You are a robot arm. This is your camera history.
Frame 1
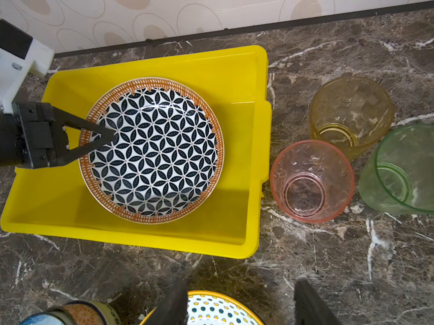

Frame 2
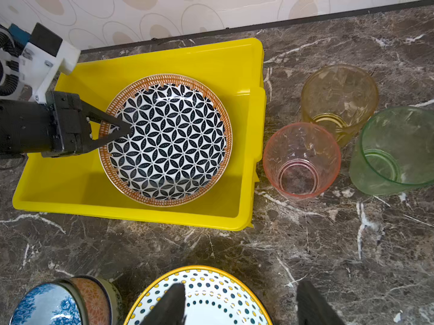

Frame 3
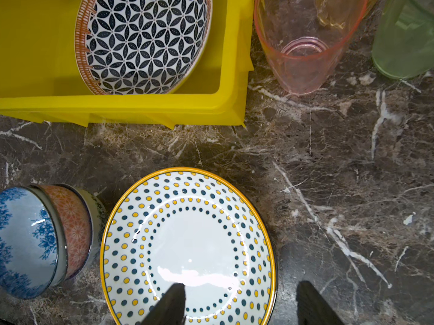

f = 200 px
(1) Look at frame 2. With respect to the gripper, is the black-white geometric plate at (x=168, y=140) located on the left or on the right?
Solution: Easy: left.
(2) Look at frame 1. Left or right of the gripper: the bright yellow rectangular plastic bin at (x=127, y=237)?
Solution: The bright yellow rectangular plastic bin at (x=127, y=237)? left.
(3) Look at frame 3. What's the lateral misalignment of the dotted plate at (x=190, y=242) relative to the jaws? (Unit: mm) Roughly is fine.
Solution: It's 59 mm to the left.
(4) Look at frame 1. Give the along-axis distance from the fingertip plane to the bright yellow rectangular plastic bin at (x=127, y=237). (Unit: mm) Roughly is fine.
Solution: I'd say 117 mm.
